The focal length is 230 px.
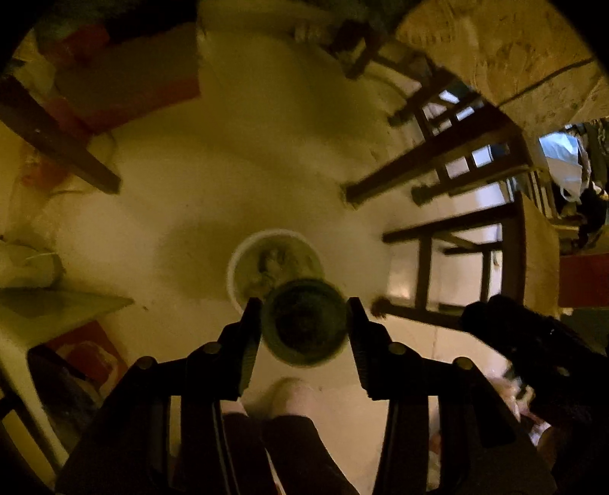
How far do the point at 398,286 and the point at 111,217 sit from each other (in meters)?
0.872

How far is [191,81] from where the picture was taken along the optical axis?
18.78 inches

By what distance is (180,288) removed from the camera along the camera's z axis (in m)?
0.512

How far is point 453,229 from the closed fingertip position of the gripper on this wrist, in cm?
44.5

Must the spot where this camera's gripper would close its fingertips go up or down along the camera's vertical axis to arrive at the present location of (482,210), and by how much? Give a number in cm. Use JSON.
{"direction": "up", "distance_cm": 10.1}

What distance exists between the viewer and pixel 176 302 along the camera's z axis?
50.6cm

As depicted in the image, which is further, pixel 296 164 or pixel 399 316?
pixel 296 164

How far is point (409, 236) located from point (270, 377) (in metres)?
0.530

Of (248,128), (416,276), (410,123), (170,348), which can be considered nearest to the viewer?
(170,348)

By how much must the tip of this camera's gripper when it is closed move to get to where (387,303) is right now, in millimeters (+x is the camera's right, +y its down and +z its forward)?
(248, 139, 530)

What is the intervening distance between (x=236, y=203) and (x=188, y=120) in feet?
1.001

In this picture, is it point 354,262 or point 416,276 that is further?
point 416,276

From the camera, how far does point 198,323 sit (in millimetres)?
517

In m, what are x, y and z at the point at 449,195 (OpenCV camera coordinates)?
(0.585, -0.204, 0.801)

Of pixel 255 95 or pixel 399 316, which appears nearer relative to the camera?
pixel 399 316

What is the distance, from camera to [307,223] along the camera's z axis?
0.623 m

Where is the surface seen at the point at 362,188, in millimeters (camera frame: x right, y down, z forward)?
(149, -148, 580)

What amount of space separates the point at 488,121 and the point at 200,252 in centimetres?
62.9

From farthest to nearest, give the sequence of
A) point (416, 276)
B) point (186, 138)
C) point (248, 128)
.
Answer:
point (416, 276) > point (248, 128) > point (186, 138)

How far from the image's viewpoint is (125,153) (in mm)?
484

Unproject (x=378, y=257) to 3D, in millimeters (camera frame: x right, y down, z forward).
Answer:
(221, 35, 680)

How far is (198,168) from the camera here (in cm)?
54.9

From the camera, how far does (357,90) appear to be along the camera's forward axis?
728 mm

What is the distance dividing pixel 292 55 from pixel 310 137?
0.404 meters

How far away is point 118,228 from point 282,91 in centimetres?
64.3

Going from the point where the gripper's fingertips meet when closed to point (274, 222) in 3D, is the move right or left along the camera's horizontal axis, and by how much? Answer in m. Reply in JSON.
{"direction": "left", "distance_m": 0.079}

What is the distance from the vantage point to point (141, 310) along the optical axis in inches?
18.65
